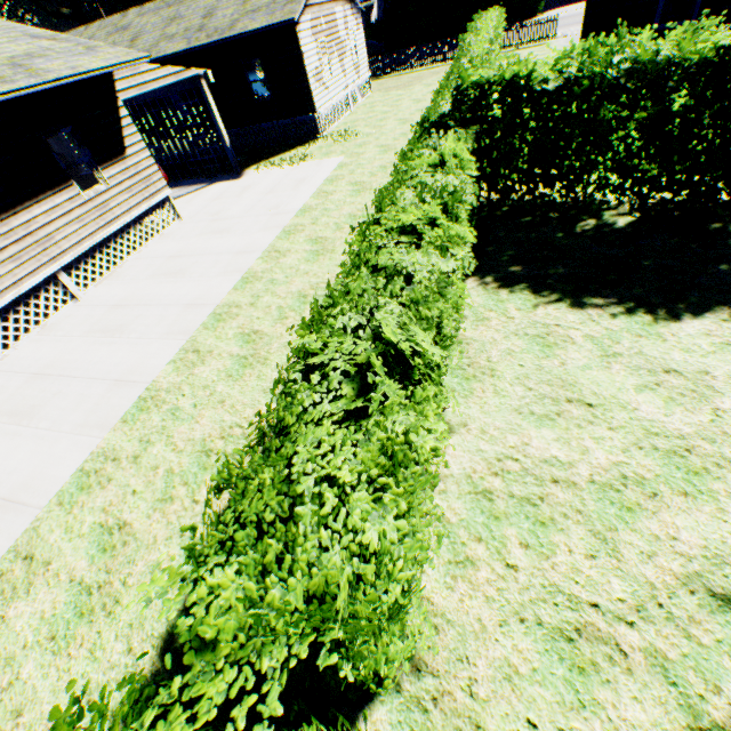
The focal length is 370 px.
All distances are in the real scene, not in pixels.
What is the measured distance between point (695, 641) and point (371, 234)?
16.8 ft

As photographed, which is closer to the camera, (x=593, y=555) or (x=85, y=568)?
(x=593, y=555)

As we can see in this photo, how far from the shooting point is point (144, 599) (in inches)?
85.0

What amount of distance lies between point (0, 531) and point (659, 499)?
855 centimetres

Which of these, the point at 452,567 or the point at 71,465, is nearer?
the point at 452,567

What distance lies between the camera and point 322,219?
11.0 metres

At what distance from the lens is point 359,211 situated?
10.9 m

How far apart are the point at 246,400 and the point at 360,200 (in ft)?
26.6

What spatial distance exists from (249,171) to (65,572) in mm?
16723

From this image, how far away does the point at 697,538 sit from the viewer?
3557 millimetres

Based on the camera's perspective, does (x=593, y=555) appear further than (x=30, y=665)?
No

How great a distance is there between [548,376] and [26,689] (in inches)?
280

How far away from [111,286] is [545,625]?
12585 mm

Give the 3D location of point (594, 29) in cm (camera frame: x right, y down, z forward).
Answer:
(755, -1109, 1205)

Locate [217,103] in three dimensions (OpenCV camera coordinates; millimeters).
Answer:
(-7518, -13324, 18578)

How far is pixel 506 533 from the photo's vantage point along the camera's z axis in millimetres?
3926

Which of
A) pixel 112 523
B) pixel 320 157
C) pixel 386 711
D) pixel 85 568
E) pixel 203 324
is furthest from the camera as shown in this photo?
pixel 320 157

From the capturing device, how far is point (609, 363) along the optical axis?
5219 mm

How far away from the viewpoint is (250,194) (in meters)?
14.2

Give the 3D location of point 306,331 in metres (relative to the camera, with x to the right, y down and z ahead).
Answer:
(-0.59, -0.34, 3.67)

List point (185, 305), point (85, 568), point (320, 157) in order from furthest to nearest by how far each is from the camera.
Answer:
point (320, 157) > point (185, 305) > point (85, 568)

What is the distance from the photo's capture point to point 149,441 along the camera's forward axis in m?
5.96

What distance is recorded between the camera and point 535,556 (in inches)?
147
